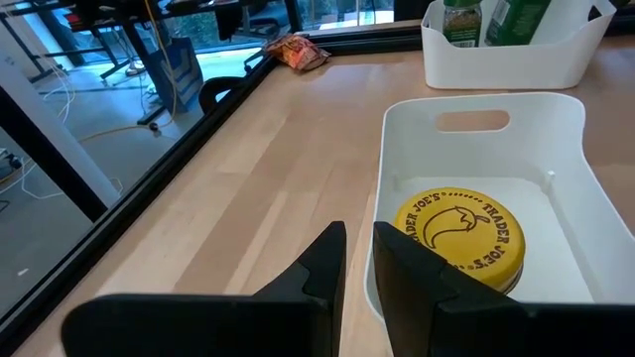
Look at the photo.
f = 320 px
Which is nearest the camera out of the spot at pixel (192, 158) and the yellow-lidded jar located at (459, 233)?
The yellow-lidded jar located at (459, 233)
the spot at pixel (121, 284) or the spot at pixel (95, 41) nearer to camera
The spot at pixel (121, 284)
Say which is more distant from the camera: the spot at pixel (170, 68) or the spot at pixel (105, 86).
The spot at pixel (105, 86)
How far is the spot at pixel (45, 302) from where the picture was taken, in inches? Say it as you would aloud.
Eleven inches
Can you estimate how far the spot at pixel (170, 68) is from the yellow-lidded jar located at (459, 233), in inches? Say it as you would aloud.
One hundred seven inches
